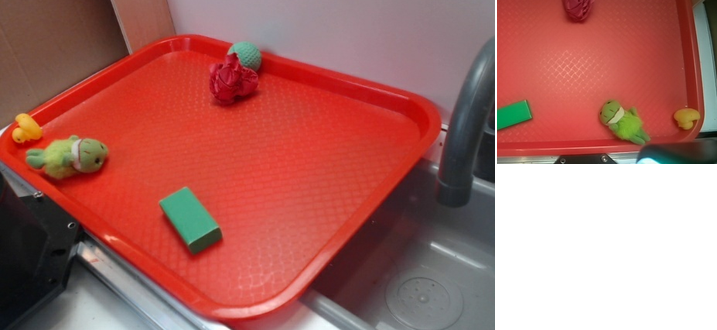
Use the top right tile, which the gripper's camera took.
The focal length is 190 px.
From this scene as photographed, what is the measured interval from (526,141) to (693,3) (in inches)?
13.88

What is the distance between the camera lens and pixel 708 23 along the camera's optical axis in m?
0.365

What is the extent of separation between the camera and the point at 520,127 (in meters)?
0.259

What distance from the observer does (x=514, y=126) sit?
0.842ft

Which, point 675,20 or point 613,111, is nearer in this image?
point 613,111

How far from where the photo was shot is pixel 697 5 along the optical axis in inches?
13.62

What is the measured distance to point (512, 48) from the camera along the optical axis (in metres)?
0.278

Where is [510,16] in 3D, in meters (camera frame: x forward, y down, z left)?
(0.285, -0.106, 0.150)

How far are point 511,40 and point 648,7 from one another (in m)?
0.231

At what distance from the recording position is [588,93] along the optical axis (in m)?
0.292

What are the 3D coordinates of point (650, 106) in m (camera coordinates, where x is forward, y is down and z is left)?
(0.310, 0.039, -0.068)

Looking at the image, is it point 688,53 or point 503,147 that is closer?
point 503,147

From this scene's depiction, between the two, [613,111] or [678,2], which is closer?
[613,111]

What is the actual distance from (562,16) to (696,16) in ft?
0.764

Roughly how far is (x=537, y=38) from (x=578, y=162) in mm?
200

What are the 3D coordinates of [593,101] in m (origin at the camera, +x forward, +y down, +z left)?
(0.292, 0.030, 0.019)

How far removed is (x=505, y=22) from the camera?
11.10 inches

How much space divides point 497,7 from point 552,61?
0.126 meters

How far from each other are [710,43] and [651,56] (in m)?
0.116

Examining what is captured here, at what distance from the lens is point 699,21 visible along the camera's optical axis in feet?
1.188

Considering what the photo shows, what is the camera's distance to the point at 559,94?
0.923 ft
